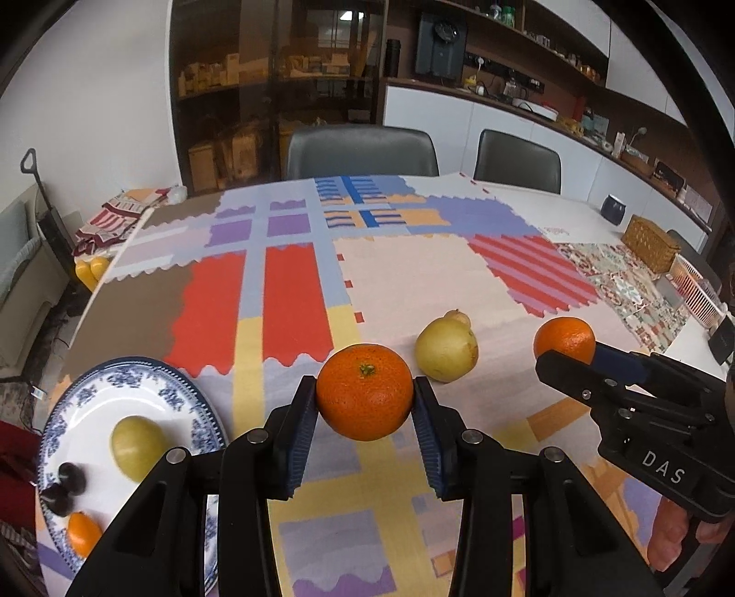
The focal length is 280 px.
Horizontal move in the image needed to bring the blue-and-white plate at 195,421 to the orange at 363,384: right.
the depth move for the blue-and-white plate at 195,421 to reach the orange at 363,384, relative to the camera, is closer
